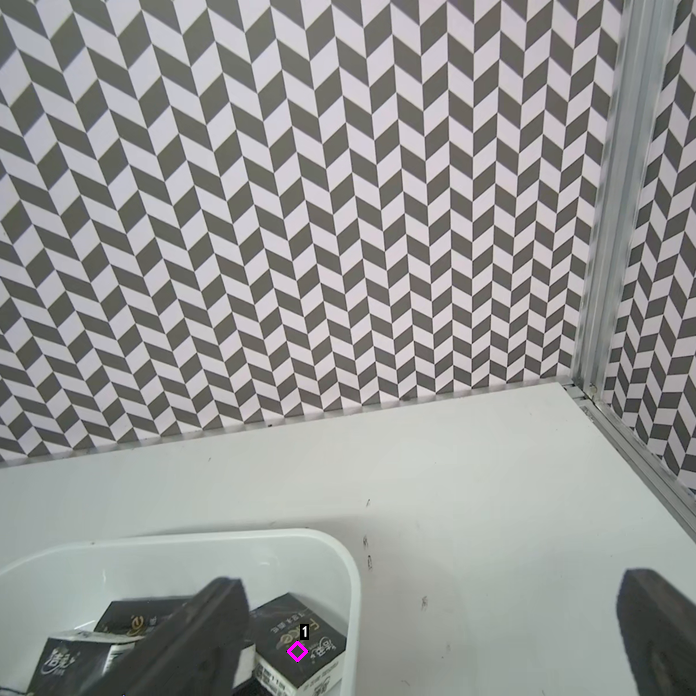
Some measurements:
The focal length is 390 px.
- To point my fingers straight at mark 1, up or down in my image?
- Down.
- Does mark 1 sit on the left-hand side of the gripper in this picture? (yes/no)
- Yes.
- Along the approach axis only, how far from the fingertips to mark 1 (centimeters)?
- Approx. 7.3 cm.
